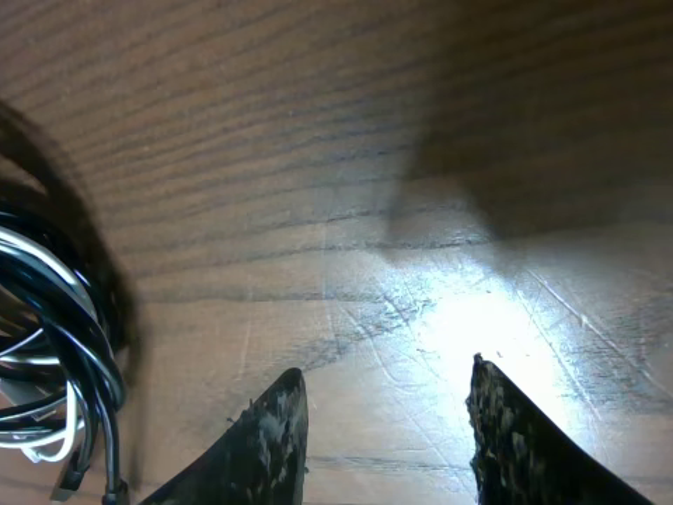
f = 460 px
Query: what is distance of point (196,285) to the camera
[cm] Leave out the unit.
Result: 15.1
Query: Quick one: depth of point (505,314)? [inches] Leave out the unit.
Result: 4.7
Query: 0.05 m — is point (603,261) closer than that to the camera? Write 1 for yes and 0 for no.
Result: 0
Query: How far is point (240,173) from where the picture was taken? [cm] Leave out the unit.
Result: 13.1
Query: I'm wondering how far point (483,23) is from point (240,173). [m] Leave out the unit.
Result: 0.074
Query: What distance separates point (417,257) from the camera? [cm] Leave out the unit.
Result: 12.2
